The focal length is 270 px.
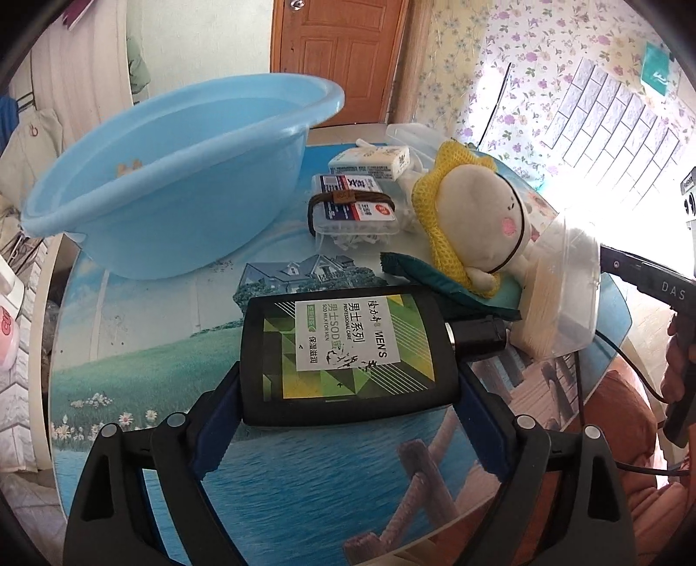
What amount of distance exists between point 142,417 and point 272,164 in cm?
15.2

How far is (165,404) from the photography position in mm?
107

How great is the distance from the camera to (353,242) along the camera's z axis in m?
0.167

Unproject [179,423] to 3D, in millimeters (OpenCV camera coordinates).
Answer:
(-53, 41, 64)

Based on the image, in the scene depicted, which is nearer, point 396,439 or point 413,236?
point 396,439

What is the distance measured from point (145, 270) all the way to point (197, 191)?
7.3cm

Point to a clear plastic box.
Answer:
(560, 301)

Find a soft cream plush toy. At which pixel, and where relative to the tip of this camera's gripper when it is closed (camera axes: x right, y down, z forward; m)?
(483, 226), offset (0.081, -0.074, 0.013)

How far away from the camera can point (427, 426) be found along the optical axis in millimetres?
118

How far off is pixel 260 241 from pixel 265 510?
16.4cm

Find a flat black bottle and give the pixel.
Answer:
(348, 353)

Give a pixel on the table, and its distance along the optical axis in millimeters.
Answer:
[304,479], 98 millimeters

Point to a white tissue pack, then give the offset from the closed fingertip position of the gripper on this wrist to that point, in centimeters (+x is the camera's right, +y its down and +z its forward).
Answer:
(374, 160), offset (2.1, -14.4, 7.2)

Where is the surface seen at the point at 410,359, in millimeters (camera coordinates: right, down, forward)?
(24, 27, 101)

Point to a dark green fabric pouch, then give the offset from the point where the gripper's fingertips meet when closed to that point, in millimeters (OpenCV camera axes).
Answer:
[435,279], offset (41, -41, -9)

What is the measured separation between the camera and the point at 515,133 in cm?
103.7

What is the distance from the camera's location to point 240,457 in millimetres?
99

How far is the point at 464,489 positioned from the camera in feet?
0.320

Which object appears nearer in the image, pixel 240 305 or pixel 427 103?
pixel 240 305

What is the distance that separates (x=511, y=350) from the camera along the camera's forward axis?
5.81 inches

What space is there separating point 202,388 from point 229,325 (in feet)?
0.127

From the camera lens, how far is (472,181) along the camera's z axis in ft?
0.472

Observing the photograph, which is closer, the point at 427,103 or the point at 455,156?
the point at 455,156
